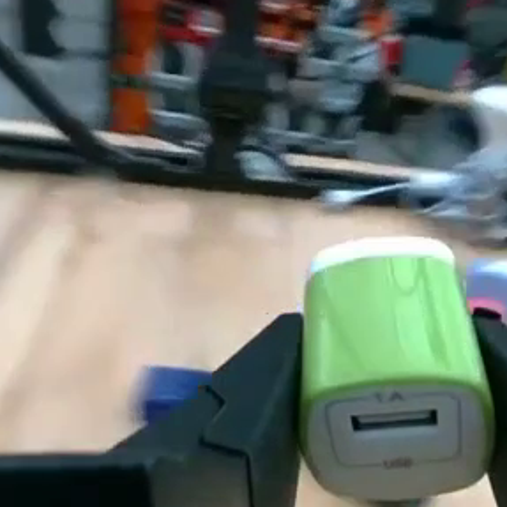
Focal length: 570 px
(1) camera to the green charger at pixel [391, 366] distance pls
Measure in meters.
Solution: 0.079 m
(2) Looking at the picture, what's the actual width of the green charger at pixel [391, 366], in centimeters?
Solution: 2.6 cm
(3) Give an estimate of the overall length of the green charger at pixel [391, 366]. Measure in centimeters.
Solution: 4.3 cm
